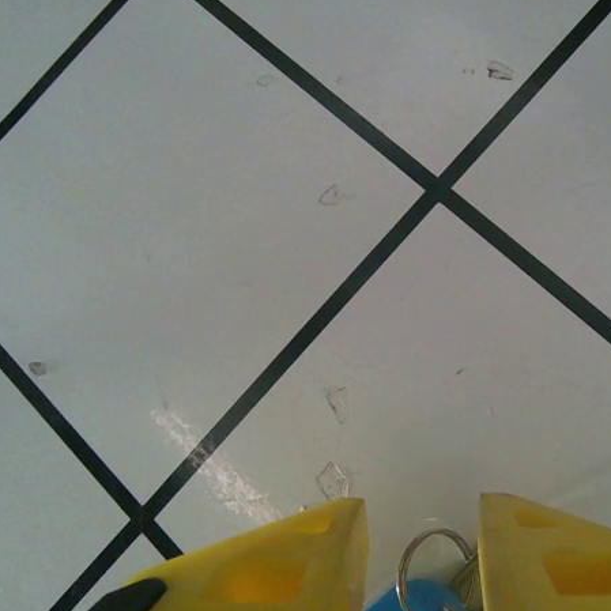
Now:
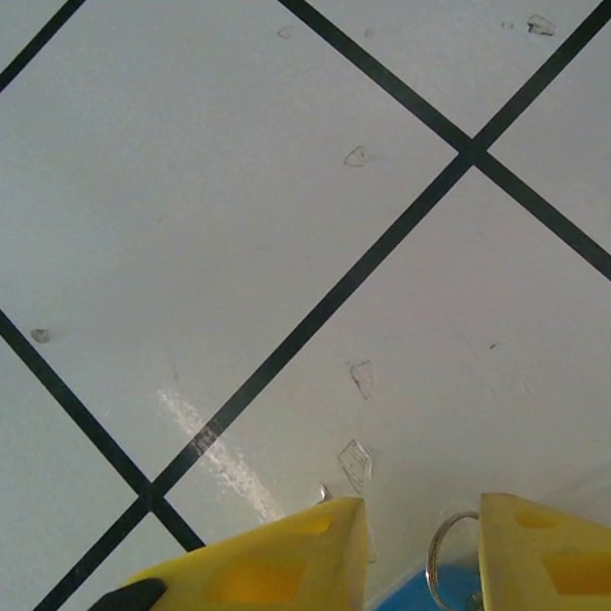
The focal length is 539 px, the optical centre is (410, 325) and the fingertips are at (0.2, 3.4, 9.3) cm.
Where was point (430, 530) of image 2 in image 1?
[401, 547]
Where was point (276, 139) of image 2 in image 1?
[256, 180]
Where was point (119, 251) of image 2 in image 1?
[110, 287]
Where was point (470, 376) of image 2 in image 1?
[438, 400]
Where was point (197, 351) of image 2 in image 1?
[184, 381]
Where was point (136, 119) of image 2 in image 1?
[125, 162]
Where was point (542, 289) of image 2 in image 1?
[505, 317]
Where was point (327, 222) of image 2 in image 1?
[304, 257]
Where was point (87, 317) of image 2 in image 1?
[81, 350]
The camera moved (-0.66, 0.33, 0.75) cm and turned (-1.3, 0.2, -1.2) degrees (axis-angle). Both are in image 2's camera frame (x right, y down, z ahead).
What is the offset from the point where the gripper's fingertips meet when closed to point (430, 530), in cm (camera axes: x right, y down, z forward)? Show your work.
In image 1: (401, 547)
Lens distortion: small
With the camera's turn undone = (401, 547) rotated by (1.3, -0.2, 1.2) degrees = (395, 533)
Disparity in x = 395 - 430 = -35 px
Pixels from centre = 395 - 410 = -15 px
Depth = (focal length * move right - pixels from centre * move ahead) / disparity = (539 * (-0.66) - (-15) * 0.75) / (-35) = (-355.74 - (-11.25)) / (-35) = -344.49 / (-35) = 9.8 cm
Right of the camera = (x - centre x) * depth / focal length = (430 - 410) * 9.8 / 539 = 0.4 cm
Down from the camera = (y - centre y) * depth / focal length = (530 - 325) * 9.8 / 539 = 3.7 cm
Offset = (right, down, depth) - fingertips = (0.4, 3.7, 9.8) - (0.2, 3.4, 9.3) = (0.2, 0.3, 0.5) cm
If I closed now, would that point be between the fingertips? yes
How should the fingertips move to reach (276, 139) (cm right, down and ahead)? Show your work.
In image 1: (256, 180)
Lens distortion: small
With the camera's turn undone = (256, 180) rotated by (1.3, -0.2, 1.2) degrees = (256, 163)
Disparity in y = 163 - 139 = 24 px
Pixels from centre = 163 - 325 = -162 px
Depth = (focal length * move down - pixels from centre * move ahead) / disparity = (539 * 0.33 - (-162) * 0.75) / 24 = (177.87 - (-121.5)) / 24 = 299.37 / 24 = 12.5 cm
Right of the camera = (x - centre x) * depth / focal length = (276 - 410) * 12.5 / 539 = -3.1 cm
Down from the camera = (y - centre y) * depth / focal length = (139 - 325) * 12.5 / 539 = -4.3 cm
Offset = (right, down, depth) - fingertips = (-3.1, -4.3, 12.5) - (0.2, 3.4, 9.3) = (-3.3, -7.7, 3.2) cm
If I closed now, would that point be between the fingertips? no
